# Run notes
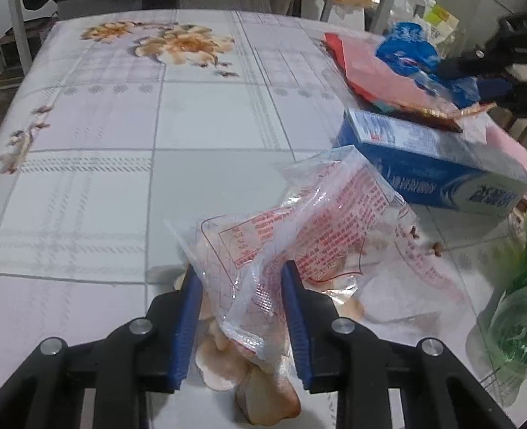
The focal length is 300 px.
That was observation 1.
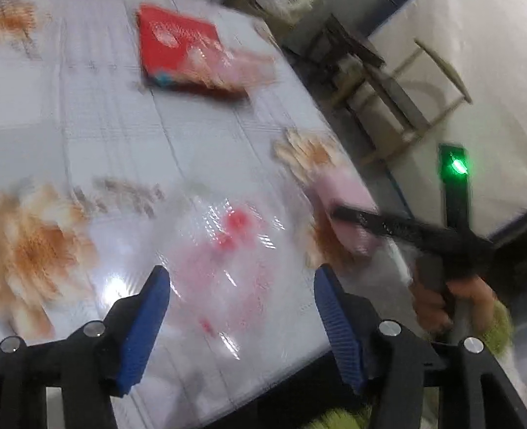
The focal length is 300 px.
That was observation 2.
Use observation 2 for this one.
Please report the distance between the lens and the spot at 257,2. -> Somewhere near 1.267 meters.
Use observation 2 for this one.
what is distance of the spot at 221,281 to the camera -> Close to 0.231 meters.
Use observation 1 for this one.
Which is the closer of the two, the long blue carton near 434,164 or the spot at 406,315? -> The closer one is the spot at 406,315.
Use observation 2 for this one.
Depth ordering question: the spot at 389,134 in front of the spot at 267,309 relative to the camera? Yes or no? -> no
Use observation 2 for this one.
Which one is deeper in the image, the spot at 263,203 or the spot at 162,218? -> Looks like the spot at 263,203.
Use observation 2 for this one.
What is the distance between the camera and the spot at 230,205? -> Depth: 0.274 meters.
